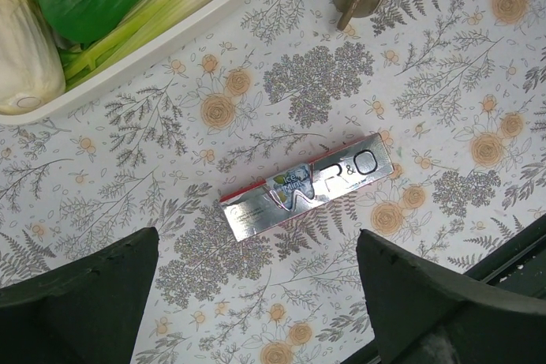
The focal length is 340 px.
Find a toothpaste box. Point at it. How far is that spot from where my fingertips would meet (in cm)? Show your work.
Where the fingertips would meet: pixel (254, 236), depth: about 14.9 cm
Toothpaste box: pixel (306, 185), depth: about 36.1 cm
Forward = object depth - fingertip depth = 36.1 - 14.9 = 21.2 cm
Right of the fingertips: about 5.2 cm
Down from the fingertips: about -2.6 cm
Distance = sqrt(forward^2 + right^2 + down^2) = sqrt(21.2^2 + 5.2^2 + (-2.6)^2) = 22.0 cm
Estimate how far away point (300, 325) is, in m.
0.412
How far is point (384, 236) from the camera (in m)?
0.409
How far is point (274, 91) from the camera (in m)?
0.395
